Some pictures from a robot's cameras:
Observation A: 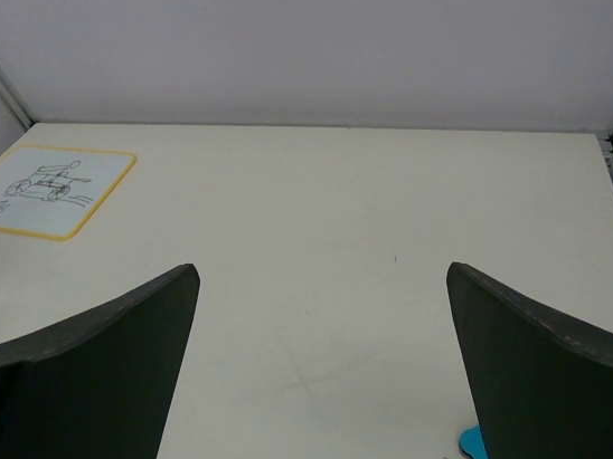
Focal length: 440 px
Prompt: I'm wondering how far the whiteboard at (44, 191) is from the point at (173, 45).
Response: 34.6 cm

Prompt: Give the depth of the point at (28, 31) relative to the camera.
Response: 82.2 cm

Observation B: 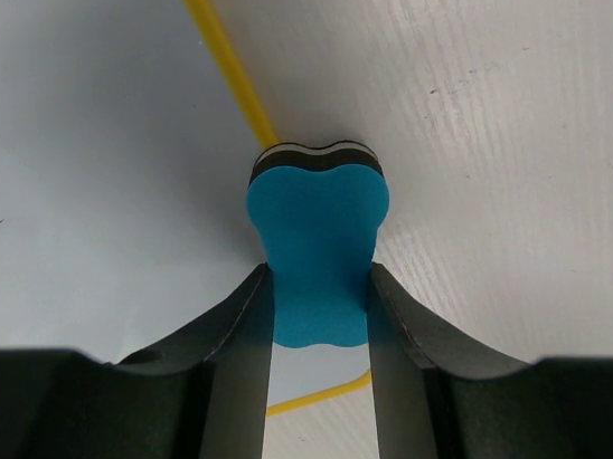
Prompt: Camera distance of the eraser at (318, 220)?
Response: 12.8 cm

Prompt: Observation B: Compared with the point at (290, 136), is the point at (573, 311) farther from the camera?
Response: yes

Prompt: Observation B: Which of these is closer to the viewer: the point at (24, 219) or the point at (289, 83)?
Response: the point at (289, 83)

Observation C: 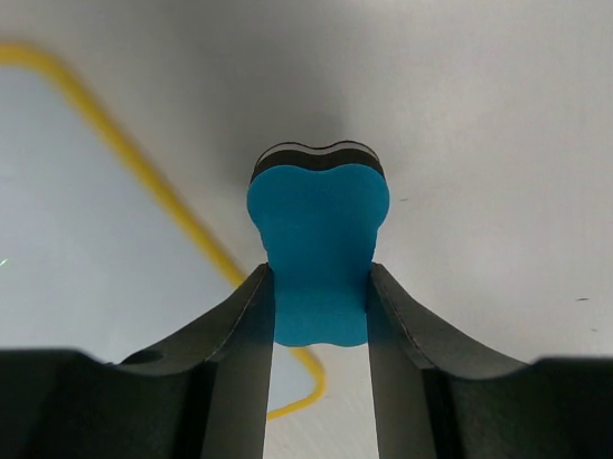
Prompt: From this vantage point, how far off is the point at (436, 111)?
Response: 15.3 cm

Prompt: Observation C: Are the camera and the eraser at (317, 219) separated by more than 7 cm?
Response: yes

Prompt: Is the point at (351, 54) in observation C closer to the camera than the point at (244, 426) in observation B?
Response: no

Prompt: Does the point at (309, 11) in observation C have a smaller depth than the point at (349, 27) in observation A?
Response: yes

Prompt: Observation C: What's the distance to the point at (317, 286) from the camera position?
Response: 14.1 cm

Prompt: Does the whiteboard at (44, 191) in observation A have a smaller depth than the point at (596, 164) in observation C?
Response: no

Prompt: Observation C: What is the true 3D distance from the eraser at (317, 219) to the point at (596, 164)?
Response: 11.8 cm

